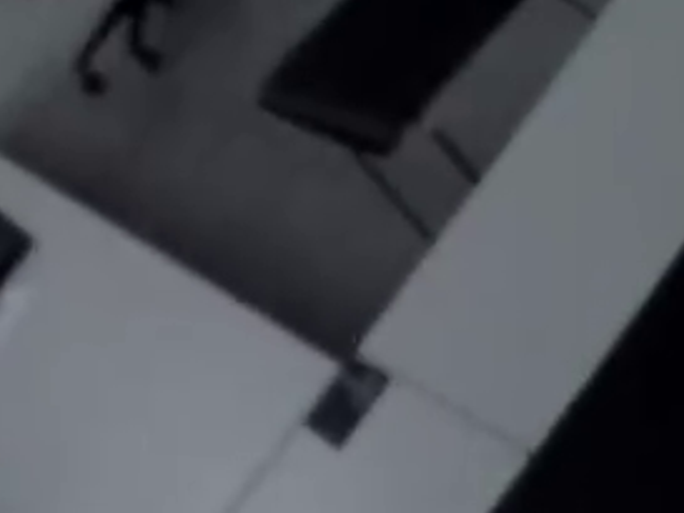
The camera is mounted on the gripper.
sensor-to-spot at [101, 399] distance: 993 millimeters
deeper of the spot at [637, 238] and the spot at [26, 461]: the spot at [26, 461]
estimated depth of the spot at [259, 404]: 831 millimeters
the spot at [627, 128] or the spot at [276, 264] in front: the spot at [627, 128]
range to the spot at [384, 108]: 1573 millimeters
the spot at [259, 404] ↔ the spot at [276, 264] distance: 1559 millimeters
